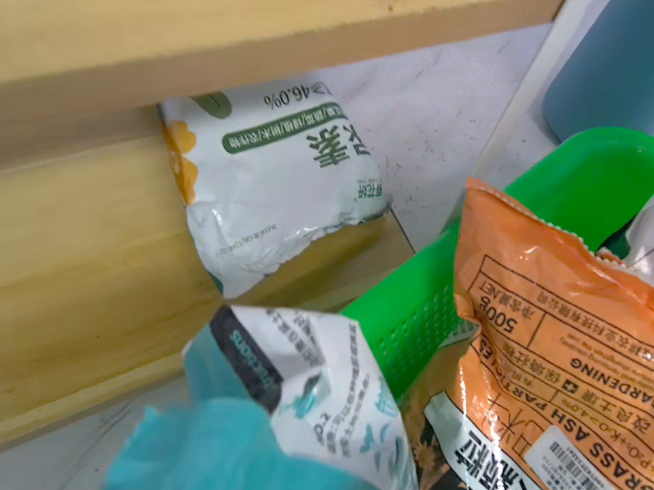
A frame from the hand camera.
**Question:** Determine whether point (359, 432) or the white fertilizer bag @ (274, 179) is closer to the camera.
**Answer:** point (359, 432)

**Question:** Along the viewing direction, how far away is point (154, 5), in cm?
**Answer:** 11 centimetres

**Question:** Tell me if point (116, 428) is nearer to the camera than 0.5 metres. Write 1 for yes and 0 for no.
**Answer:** 1

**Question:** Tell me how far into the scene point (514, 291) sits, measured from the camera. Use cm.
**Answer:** 16 centimetres

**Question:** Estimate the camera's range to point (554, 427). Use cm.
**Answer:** 17 centimetres

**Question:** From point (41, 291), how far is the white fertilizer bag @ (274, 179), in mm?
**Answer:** 132 millimetres

